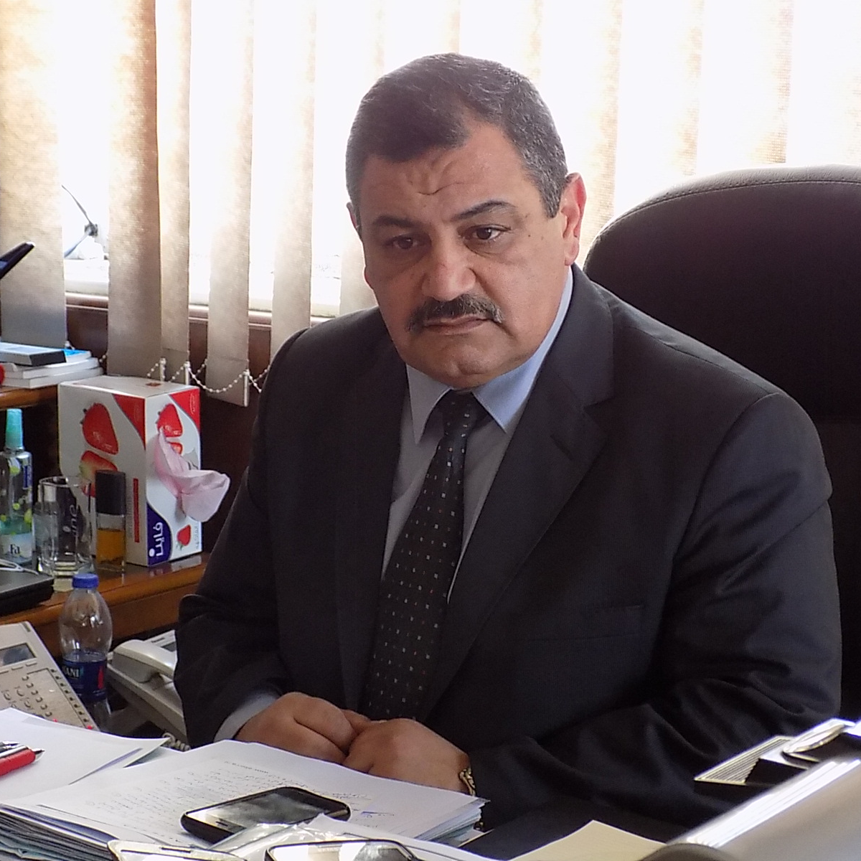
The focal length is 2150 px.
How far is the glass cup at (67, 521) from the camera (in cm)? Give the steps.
Endpoints: (62, 476), (62, 578)
Real span: about 13.0 cm
Span in pixels = 578 - 476 = 102 px
Distance from the camera = focal length * real span / span in pixels = 2150 * 13.0 / 102 = 274.0 cm
